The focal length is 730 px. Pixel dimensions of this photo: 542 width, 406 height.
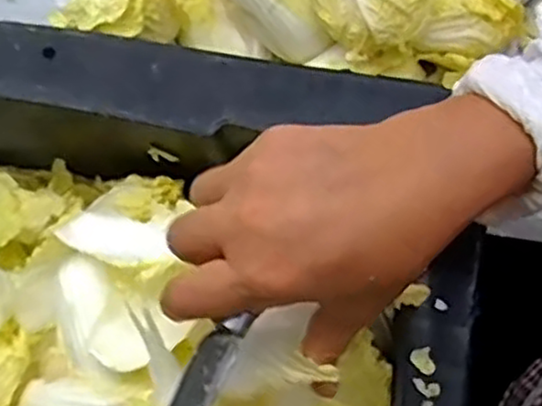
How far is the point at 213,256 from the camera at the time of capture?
0.32 metres

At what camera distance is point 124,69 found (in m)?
0.46

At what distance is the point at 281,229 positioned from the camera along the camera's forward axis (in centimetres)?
29.9

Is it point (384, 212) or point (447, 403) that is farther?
point (447, 403)

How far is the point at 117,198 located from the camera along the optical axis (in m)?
0.51

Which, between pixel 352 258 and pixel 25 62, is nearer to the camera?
pixel 352 258

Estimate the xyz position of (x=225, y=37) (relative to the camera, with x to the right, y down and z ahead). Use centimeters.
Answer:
(-3.5, -13.3, 58.2)

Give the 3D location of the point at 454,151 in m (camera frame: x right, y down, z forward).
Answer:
(0.076, -0.022, 0.295)

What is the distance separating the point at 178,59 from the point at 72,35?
72 mm

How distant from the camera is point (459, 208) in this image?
29.3 centimetres

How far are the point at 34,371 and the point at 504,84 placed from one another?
1.172 feet

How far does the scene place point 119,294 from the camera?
0.45 m

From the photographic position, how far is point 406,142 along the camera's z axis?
0.30m

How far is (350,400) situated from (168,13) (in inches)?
11.81

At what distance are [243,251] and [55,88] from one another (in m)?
0.22

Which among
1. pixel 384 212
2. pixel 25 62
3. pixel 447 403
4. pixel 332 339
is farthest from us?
pixel 25 62

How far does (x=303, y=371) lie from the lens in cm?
35.2

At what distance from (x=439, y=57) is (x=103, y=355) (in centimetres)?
32.4

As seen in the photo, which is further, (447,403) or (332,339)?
(447,403)

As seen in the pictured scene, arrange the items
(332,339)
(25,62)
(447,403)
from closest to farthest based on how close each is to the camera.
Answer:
(332,339), (447,403), (25,62)

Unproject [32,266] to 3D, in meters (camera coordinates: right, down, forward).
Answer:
(-0.152, 0.040, 0.506)

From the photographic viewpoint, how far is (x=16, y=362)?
1.546ft

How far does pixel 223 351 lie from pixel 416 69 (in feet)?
1.06
